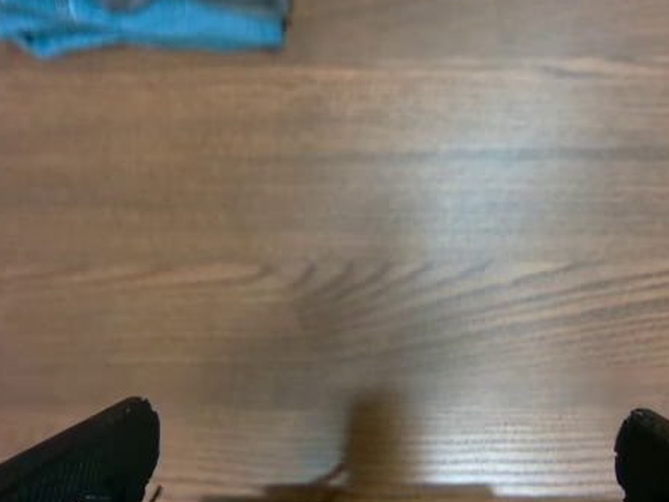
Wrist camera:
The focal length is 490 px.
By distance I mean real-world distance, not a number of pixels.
Give an estimate of the distance between the point at [74, 77] and the point at [258, 282].
=> 229 mm
Report the depth value at the point at [379, 219].
=> 395 mm
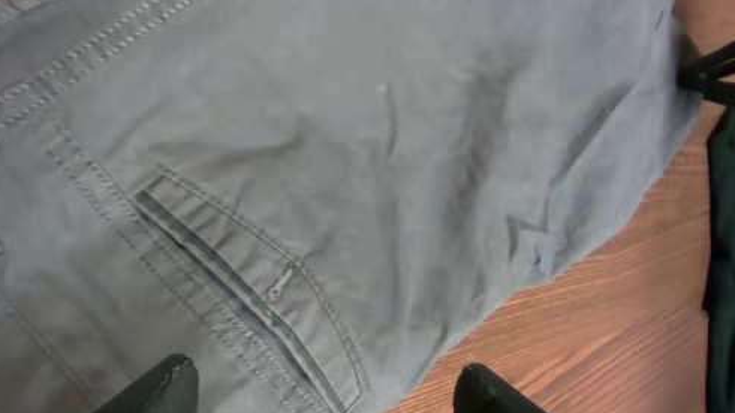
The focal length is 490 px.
Give an estimate of the distance between the point at [704, 192] and the point at [360, 36].
=> 440 mm
Report the depth value at the point at [651, 201].
=> 462 mm
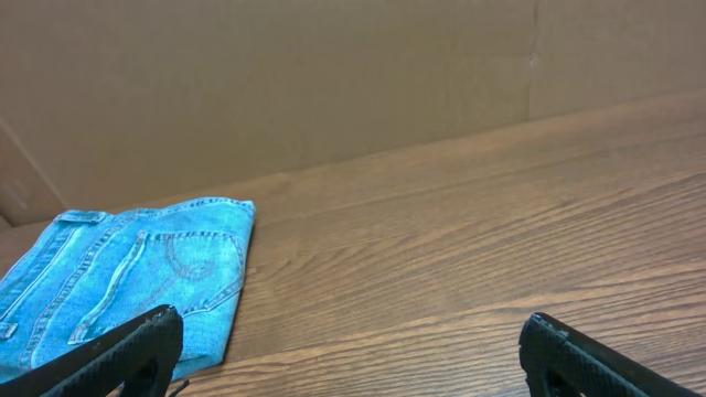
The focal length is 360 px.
Give an estimate of the distance between the point at [640, 304] and the point at [683, 147].
=> 323 mm
Report the depth value at the point at [683, 147].
=> 470 mm
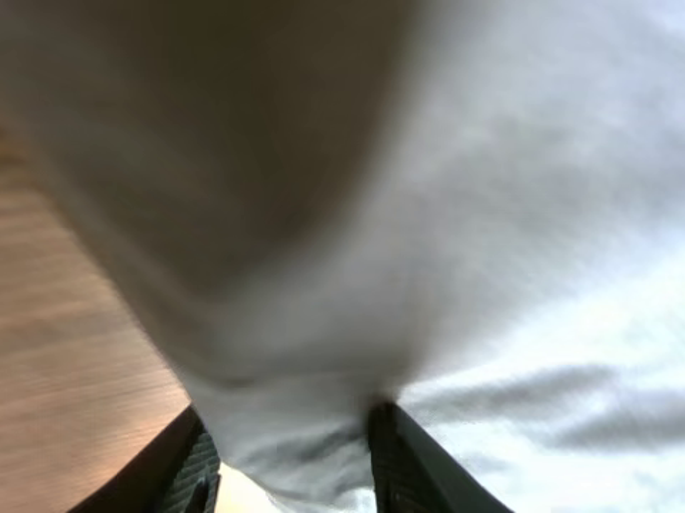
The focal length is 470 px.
Give an estimate of the distance between the point at [371, 362] and the point at [374, 133].
=> 69 mm
Report the depth value at the point at [52, 200].
=> 94 mm
